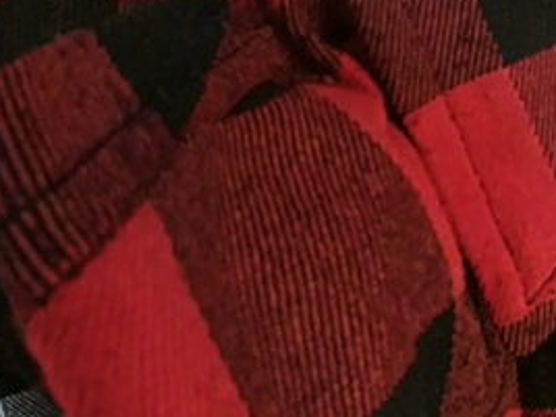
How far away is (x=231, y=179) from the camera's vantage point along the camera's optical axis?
82 mm

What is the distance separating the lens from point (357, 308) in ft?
0.281

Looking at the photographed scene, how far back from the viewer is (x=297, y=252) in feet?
0.273

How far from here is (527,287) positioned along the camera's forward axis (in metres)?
0.102

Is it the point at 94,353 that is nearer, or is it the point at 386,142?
the point at 94,353

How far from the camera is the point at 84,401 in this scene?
7.0 centimetres

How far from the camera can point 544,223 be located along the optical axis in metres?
0.102

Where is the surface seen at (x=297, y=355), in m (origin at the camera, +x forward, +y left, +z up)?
(0.079, -0.002, -0.017)

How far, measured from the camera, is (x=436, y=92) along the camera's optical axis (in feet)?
0.316

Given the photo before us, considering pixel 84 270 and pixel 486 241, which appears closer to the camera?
pixel 84 270

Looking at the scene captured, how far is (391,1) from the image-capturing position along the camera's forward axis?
94mm

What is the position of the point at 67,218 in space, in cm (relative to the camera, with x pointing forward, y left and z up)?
(7.3, 2.3, -0.1)

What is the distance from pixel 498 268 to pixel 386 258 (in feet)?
0.074

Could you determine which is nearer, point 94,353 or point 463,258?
point 94,353

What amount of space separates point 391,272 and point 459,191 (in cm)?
1.8

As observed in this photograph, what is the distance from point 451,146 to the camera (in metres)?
0.098

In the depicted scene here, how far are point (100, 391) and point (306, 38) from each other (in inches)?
2.15

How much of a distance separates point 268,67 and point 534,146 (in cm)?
4.1

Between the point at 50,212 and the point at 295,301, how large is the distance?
3.0 centimetres

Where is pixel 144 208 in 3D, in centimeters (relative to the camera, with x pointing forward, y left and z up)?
(7.7, 1.5, 0.0)
